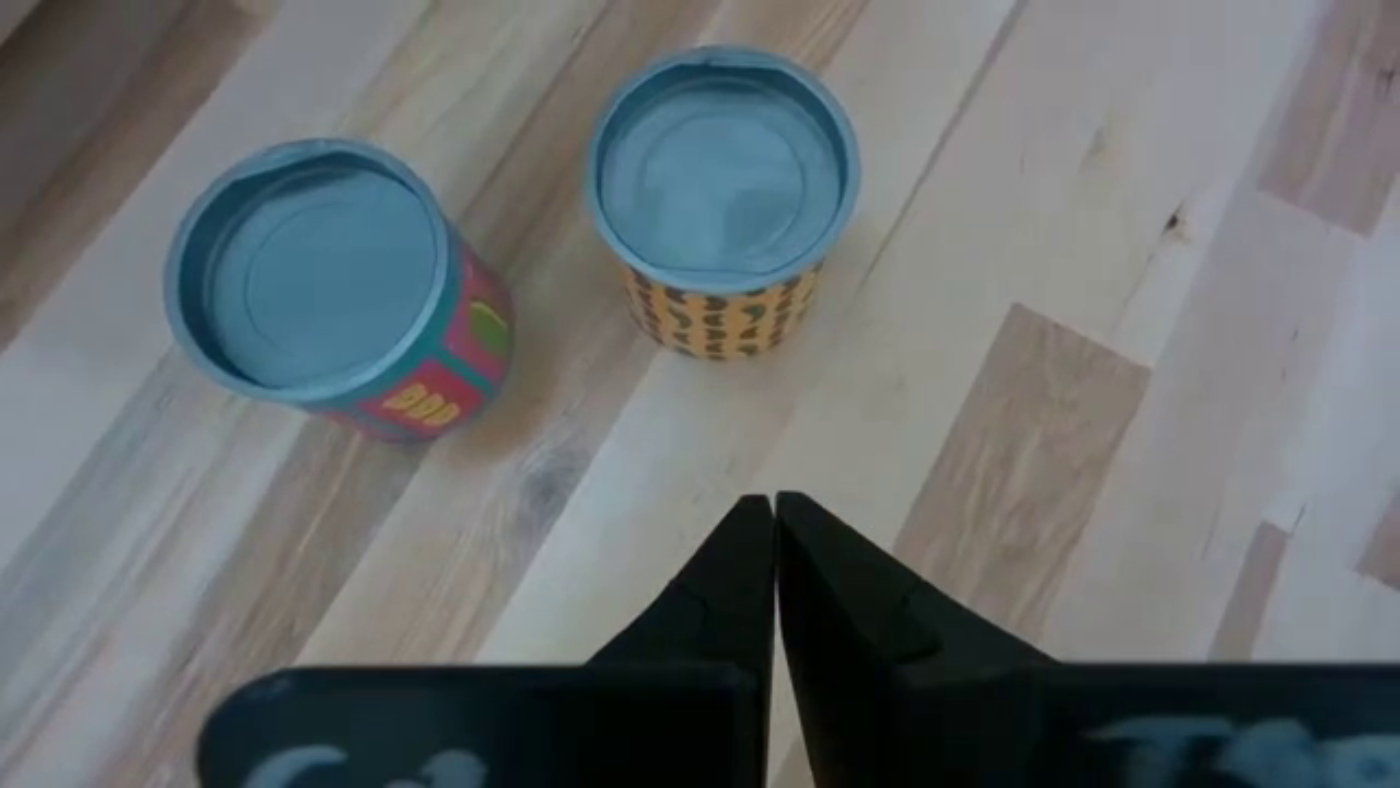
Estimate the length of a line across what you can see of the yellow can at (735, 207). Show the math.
Physical size: about 6.1 cm
Edges: (593, 138), (825, 251)
Size in pixels = sqrt((825 - 593)^2 + (251 - 138)^2) = 258 px
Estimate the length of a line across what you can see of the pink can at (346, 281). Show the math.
Physical size: about 6.3 cm
Edges: (309, 411), (384, 152)
Size in pixels = sqrt((384 - 309)^2 + (411 - 152)^2) = 270 px
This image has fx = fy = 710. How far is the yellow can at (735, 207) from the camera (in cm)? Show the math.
Depth = focal length * physical size / size in pixels = 710 * 6.1 / 258 = 16.8 cm
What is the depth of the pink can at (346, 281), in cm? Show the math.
Depth = focal length * physical size / size in pixels = 710 * 6.3 / 270 = 16.6 cm
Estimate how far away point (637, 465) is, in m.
0.207
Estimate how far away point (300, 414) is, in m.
0.210
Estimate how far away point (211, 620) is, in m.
0.197
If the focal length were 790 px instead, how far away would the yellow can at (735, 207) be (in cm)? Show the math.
Depth = focal length * physical size / size in pixels = 790 * 6.1 / 258 = 18.7 cm
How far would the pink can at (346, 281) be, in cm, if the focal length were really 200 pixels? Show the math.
Depth = focal length * physical size / size in pixels = 200 * 6.3 / 270 = 4.7 cm
